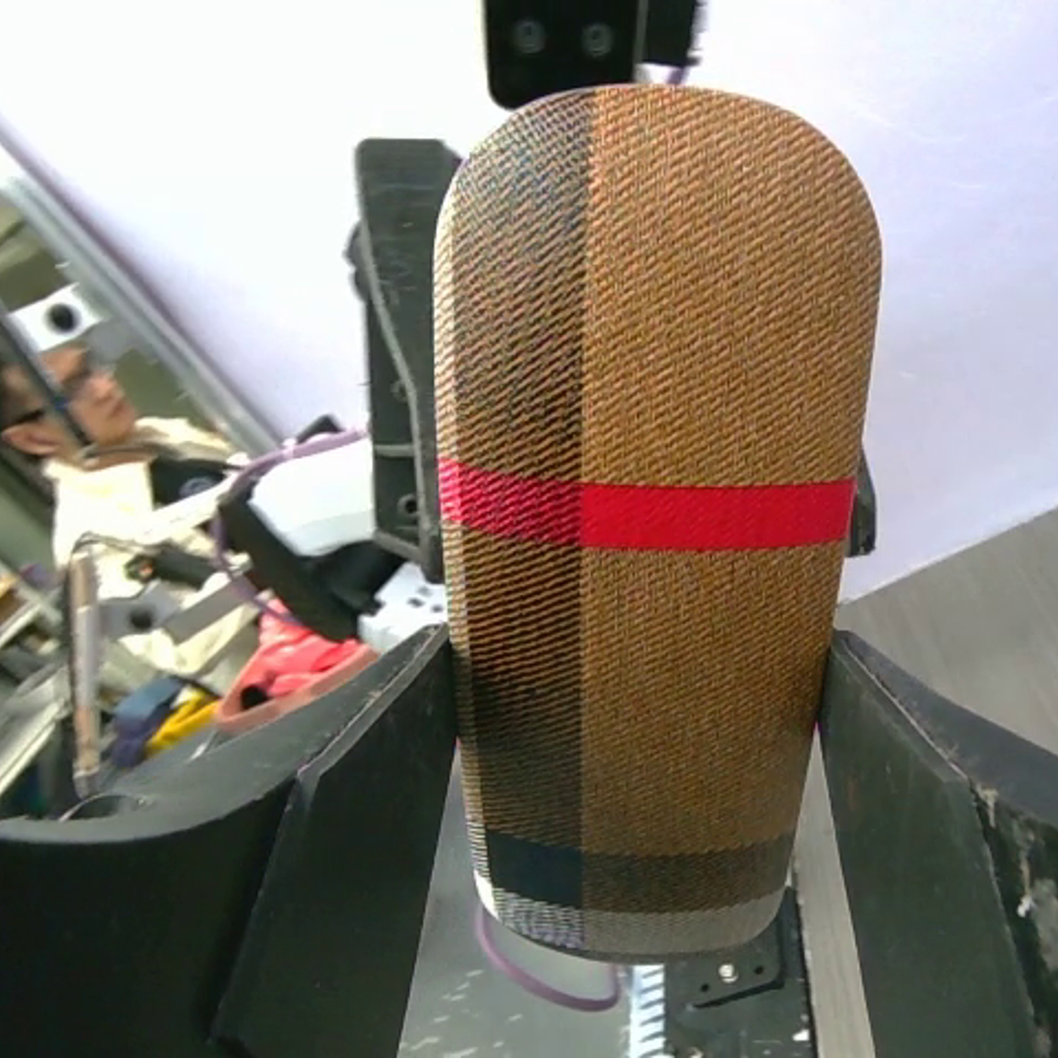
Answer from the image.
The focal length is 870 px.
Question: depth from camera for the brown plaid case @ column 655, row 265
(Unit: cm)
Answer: I'd say 10.8 cm.

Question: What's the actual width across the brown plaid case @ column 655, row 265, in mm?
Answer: I'd say 58 mm.

